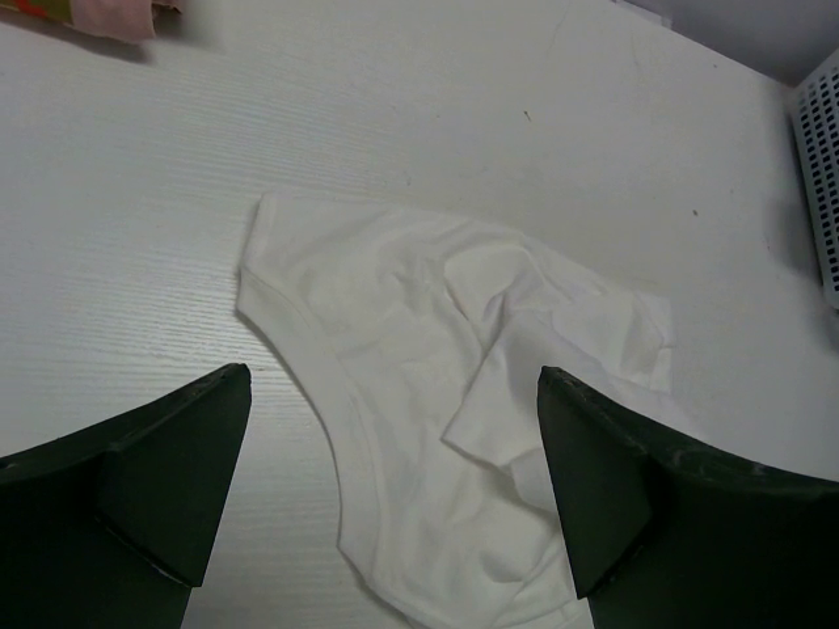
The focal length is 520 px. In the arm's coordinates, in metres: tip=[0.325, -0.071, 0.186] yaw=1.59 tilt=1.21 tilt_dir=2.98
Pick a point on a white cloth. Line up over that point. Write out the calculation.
White cloth: at (414, 321)
Spot straight below the gripper: (272, 422)
Gap right in the image ≈ 0.085 m
Gap up in the image ≈ 0.068 m
Image right, in the arm's axes = (cos(yaw), sin(yaw)) = (cos(1.59), sin(1.59)) = (-0.019, 1.000)
Image up, in the arm's axes = (-sin(yaw), cos(yaw)) = (-1.000, -0.019)
Move = gap right × image right + gap up × image up = 0.085 × (-0.019, 1.000) + 0.068 × (-1.000, -0.019) = (-0.070, 0.084) m
Goal = tip + move = (0.325, -0.071) + (-0.070, 0.084) = (0.255, 0.013) m
Length of the move = √((-0.070)² + 0.084²) = 0.109 m
Already lined up (within 0.02 m)? 0.109 ≥ 0.02, so no
